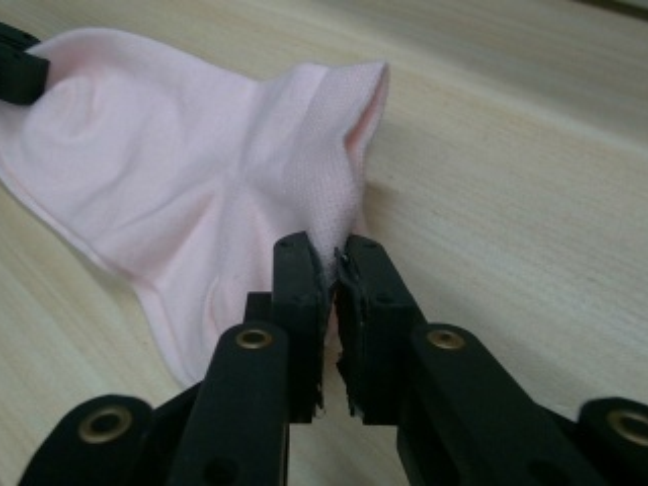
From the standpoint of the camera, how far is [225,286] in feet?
0.363

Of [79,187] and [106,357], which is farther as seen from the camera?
[79,187]

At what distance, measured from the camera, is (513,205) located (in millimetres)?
134

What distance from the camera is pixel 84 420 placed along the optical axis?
53mm

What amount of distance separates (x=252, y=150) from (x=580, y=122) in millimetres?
101

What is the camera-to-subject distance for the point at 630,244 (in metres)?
0.124

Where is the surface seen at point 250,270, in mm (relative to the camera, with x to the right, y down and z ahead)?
(-18, 7, 106)

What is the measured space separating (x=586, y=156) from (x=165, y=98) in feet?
0.482

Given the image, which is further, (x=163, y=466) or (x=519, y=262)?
(x=519, y=262)

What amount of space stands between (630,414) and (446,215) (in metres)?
0.083

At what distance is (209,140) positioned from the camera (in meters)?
0.157

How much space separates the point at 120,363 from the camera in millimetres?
135

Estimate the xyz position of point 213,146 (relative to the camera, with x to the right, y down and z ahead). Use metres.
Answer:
(-0.040, -0.034, 0.154)

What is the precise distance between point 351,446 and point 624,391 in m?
0.067

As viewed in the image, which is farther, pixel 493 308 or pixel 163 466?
pixel 493 308

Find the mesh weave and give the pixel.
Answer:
(193,160)

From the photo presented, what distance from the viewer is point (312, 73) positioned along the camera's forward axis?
11.8cm

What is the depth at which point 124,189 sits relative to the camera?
0.157 m
